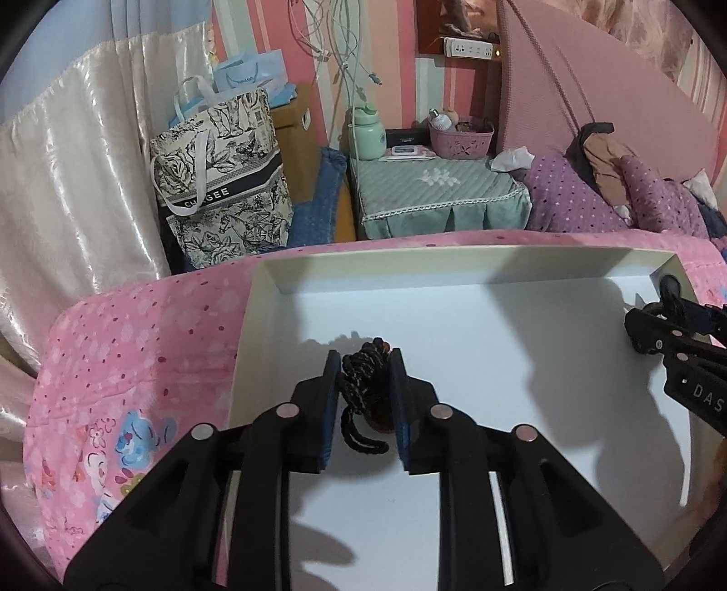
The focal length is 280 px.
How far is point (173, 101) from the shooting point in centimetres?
40.2

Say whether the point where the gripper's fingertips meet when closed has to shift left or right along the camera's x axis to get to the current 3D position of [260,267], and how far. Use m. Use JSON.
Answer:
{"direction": "left", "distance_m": 0.054}

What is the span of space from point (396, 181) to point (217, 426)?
0.72 m

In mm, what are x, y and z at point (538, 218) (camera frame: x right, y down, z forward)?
(458, -188, 616)

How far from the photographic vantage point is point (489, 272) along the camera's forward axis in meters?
0.15

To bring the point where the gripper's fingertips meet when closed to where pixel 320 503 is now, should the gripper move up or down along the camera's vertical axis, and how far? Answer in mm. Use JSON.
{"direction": "down", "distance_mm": 69}

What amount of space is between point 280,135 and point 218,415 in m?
0.57

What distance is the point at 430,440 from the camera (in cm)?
6.9

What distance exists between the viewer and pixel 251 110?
38.3 cm

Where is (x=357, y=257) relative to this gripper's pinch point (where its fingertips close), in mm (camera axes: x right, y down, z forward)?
(-3, -51, 14)

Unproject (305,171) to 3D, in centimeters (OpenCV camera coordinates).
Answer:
(-14.3, -29.1, 63.8)

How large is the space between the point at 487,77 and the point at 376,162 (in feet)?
1.56

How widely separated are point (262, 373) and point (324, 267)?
0.07m

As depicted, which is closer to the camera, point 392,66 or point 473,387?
point 473,387

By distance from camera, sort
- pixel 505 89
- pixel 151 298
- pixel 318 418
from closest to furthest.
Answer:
pixel 318 418 < pixel 151 298 < pixel 505 89

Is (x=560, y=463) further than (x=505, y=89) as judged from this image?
No

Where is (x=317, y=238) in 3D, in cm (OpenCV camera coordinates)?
(-10.0, -11.3, 60.4)

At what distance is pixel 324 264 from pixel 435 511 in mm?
140

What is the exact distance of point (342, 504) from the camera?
106 mm

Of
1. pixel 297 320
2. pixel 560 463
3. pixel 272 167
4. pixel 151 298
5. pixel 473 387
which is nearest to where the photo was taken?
pixel 560 463

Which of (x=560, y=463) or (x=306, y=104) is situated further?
(x=306, y=104)

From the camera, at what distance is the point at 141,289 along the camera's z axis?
0.630 ft

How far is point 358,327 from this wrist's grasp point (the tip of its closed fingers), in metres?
0.03

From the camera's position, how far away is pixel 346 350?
14.8 cm

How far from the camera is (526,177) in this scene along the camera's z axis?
0.65m

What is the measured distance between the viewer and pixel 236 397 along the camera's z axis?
0.353 ft

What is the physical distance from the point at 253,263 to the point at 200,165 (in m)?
0.32
